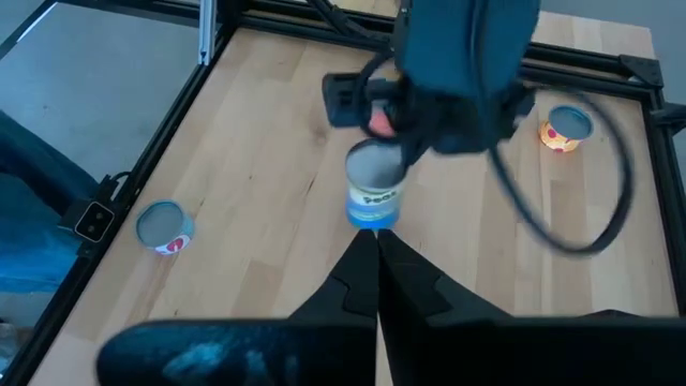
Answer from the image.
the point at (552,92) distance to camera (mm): 580
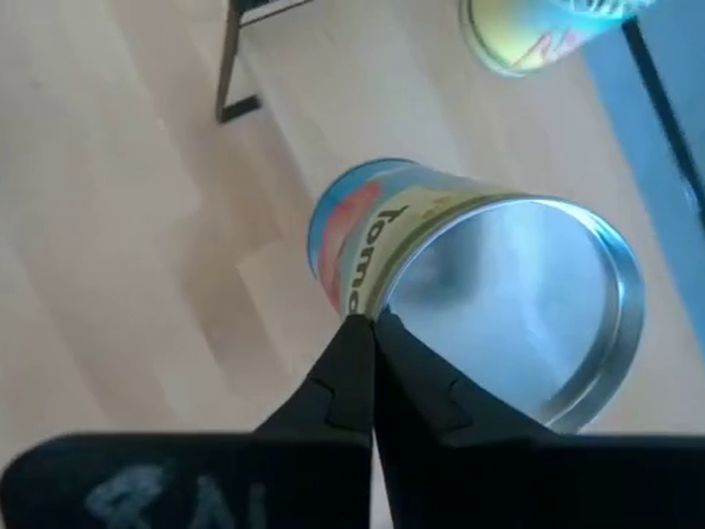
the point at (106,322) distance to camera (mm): 348
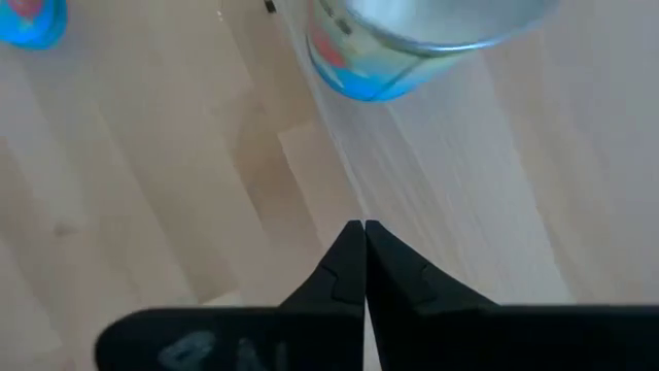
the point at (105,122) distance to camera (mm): 311
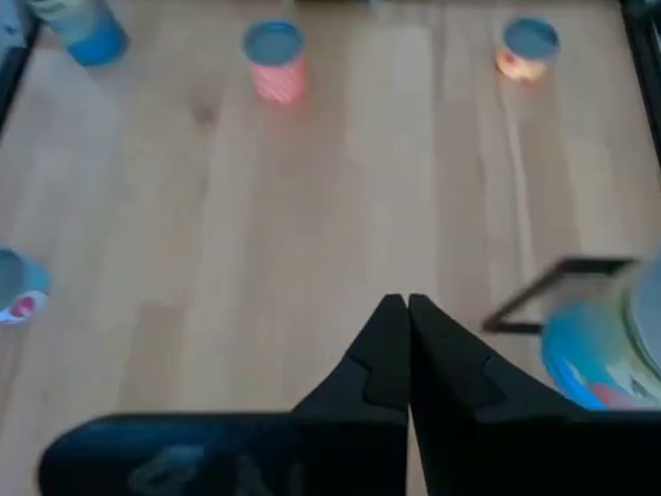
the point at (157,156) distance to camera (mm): 499
